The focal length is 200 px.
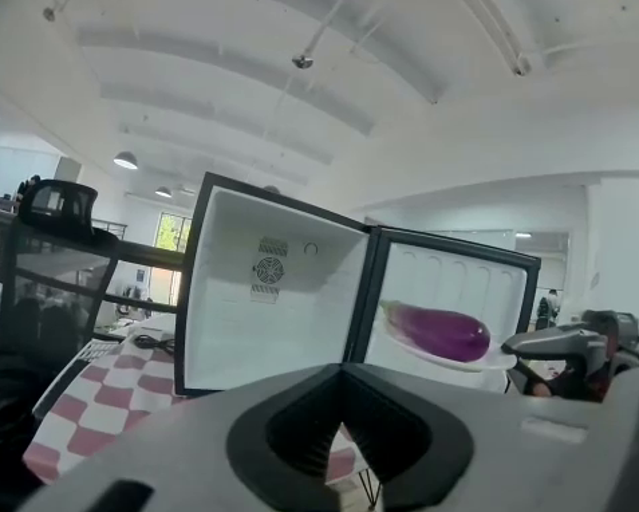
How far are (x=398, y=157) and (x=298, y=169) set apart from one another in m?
2.70

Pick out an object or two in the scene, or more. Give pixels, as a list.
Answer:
- eggplant (437, 329)

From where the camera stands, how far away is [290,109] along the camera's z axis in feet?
10.09

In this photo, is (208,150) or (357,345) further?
(208,150)

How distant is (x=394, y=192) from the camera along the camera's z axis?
2689 mm

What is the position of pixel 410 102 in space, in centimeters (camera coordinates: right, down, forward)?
(132.0, -233.9, 249.0)

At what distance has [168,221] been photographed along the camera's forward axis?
185.64 inches

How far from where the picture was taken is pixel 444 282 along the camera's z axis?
42.5 centimetres

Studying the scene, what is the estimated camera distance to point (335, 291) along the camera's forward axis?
1.986 ft

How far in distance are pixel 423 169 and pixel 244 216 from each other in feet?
8.24

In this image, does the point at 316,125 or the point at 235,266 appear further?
the point at 316,125

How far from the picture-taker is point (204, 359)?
1.517ft

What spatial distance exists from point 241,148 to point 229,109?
1.04 metres

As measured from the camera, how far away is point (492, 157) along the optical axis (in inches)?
59.36

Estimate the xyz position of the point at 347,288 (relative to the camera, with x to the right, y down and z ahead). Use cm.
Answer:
(7.8, 9.1, 55.2)

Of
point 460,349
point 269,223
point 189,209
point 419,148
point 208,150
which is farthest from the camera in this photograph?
point 189,209

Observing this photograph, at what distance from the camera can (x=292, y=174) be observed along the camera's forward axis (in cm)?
513.3

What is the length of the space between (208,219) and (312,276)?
405 mm
